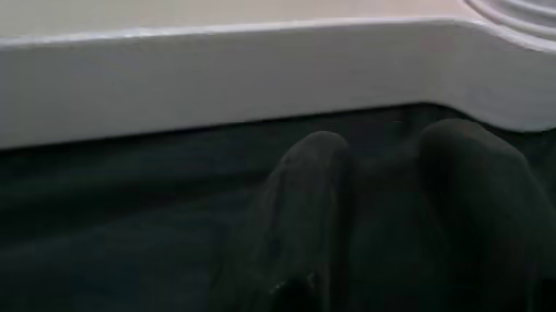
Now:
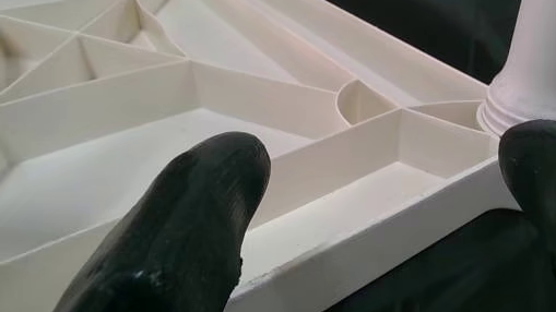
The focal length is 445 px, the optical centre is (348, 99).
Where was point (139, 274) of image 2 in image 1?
on the gripper
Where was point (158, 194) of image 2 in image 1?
on the gripper
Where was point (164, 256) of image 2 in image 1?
on the gripper
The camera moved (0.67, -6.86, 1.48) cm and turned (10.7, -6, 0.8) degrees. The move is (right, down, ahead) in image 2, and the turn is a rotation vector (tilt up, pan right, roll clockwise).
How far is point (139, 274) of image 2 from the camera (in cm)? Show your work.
Match in image 1: it moves with the camera, so can't triangulate
Depth ≈ 5.7 cm
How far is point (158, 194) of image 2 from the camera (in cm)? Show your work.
Match in image 1: it moves with the camera, so can't triangulate
Depth ≈ 6.9 cm
